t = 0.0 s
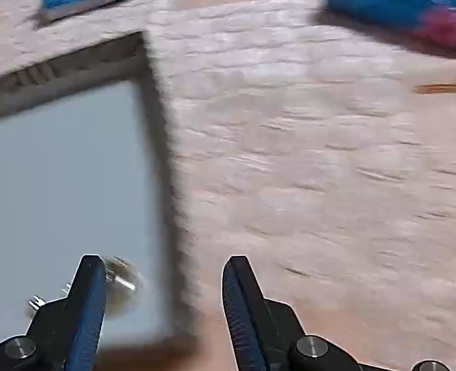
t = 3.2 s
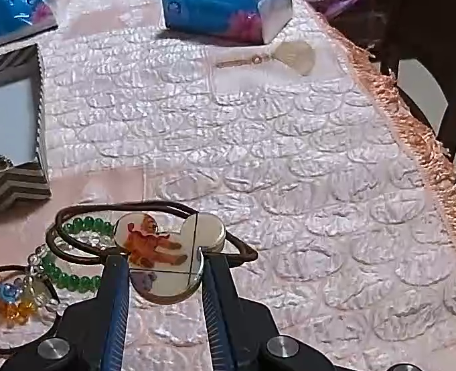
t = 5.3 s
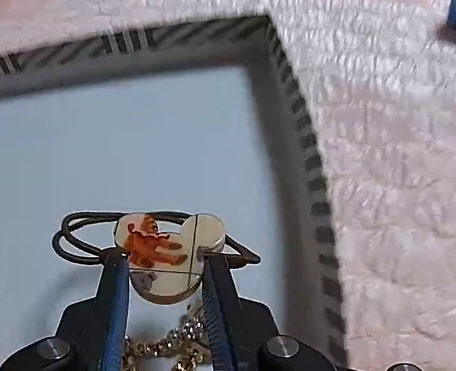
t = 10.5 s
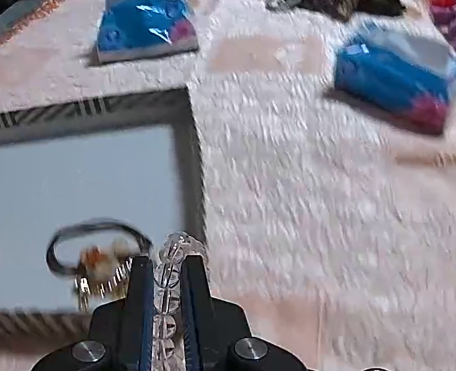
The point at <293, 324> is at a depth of 24.9 cm.
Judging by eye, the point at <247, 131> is 38.6 cm from the camera.
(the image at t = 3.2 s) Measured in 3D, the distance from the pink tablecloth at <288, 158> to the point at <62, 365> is 25.2 cm.
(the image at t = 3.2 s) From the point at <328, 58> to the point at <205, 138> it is 17.7 cm.
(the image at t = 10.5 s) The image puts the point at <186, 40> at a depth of 50.1 cm.
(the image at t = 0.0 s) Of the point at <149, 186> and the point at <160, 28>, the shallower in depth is the point at <149, 186>.
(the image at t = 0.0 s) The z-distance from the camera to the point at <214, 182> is 24.3 cm.
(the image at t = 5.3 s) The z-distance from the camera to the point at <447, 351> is 15.6 cm.
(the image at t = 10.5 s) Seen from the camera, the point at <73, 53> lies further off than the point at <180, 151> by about 17.6 cm.
